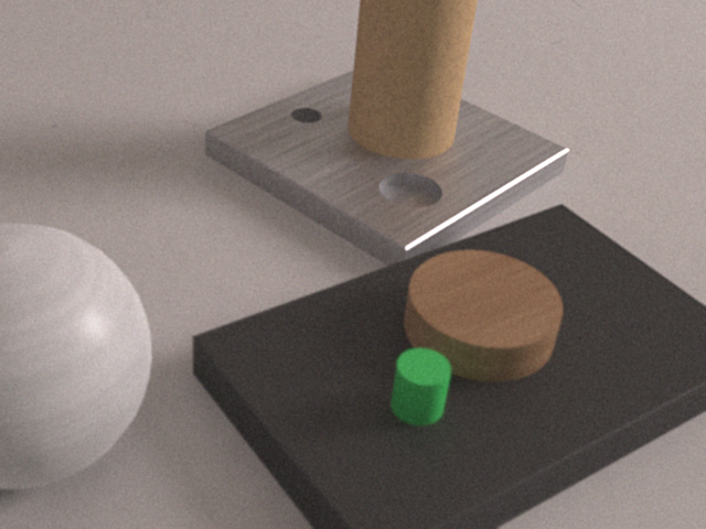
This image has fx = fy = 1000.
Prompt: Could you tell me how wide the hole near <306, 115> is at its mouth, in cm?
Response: 1.1

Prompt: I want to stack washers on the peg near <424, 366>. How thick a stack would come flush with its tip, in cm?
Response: 1.3

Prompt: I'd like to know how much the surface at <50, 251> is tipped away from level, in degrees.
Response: 23

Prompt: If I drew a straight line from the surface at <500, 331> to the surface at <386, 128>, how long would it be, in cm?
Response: 10.6

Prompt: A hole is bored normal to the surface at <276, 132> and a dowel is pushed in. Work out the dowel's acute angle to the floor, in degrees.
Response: 90

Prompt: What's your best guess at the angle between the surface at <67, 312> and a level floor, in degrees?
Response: 37

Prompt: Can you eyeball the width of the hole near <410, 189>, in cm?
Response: 2.0

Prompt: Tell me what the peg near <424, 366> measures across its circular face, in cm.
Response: 1.2

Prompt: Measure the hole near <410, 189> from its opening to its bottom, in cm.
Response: 0.4

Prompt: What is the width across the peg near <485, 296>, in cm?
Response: 3.9

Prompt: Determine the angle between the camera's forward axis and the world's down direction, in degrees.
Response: 53

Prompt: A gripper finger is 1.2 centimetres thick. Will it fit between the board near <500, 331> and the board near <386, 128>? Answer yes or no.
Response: no

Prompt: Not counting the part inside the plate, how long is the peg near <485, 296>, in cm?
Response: 1.1

